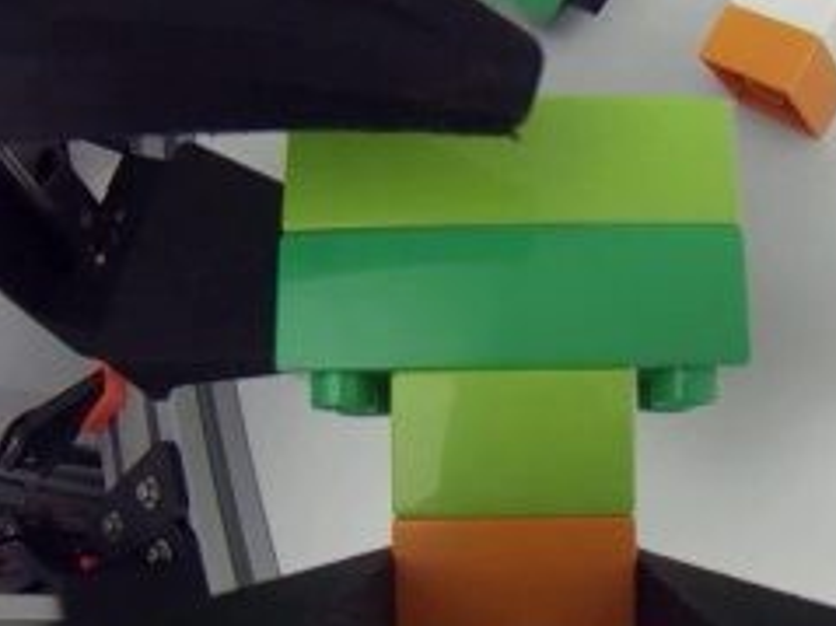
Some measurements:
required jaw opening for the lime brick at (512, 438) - 0.7 inches
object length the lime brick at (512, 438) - 1.2 inches
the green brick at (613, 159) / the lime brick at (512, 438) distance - 1.6 inches
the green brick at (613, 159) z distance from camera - 4.1 inches
